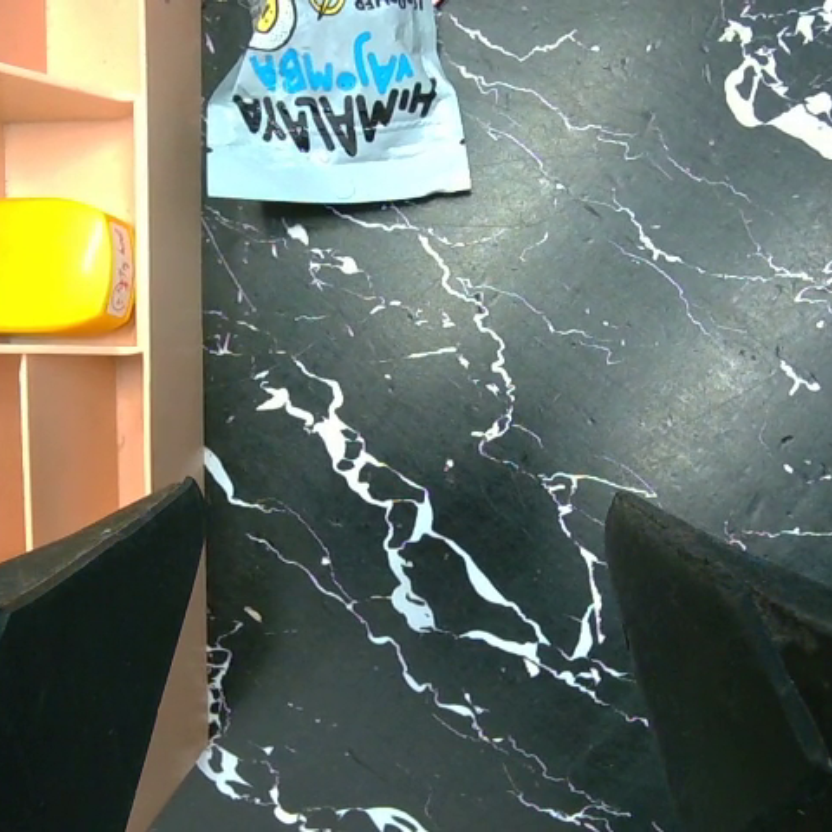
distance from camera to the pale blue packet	229mm
